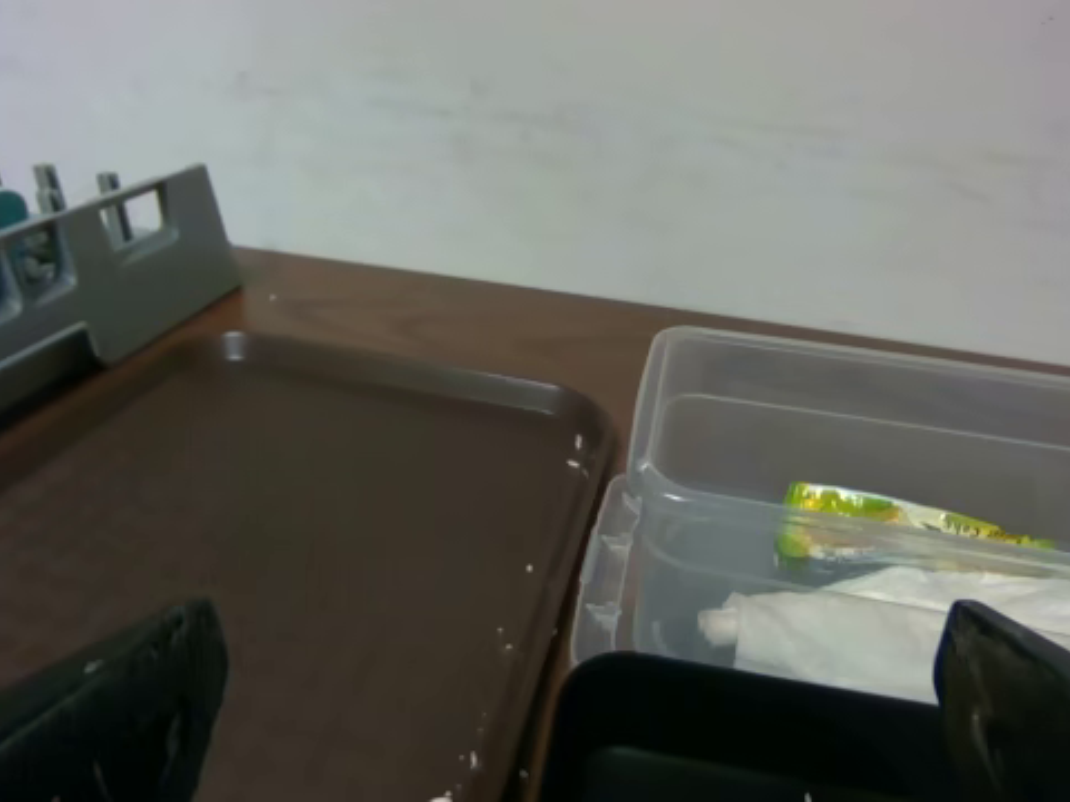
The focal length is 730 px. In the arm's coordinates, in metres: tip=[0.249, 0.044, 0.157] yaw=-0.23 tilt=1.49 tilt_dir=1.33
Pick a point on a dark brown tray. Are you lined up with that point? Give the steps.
Dark brown tray: at (346, 491)
Going straight down, the gripper lands: below the picture
Offset right in the picture ~ -0.112 m
Offset up in the picture ~ 0.238 m
Picture right, in the arm's axes = (cos(yaw), sin(yaw)) = (cos(-0.23), sin(-0.23)) = (0.974, -0.228)
Picture up, in the arm's axes = (-sin(yaw), cos(yaw)) = (0.228, 0.974)
Move = offset right * picture right + offset up * picture up = -0.112 * (0.974, -0.228) + 0.238 * (0.228, 0.974) = (-0.055, 0.257) m
New position = tip + move = (0.249, 0.044) + (-0.055, 0.257) = (0.194, 0.301) m
Distance to move = sqrt((-0.055)**2 + 0.257**2) = 0.263 m
Lined up (within 0.02 m)? 0.263 >= 0.02, so no
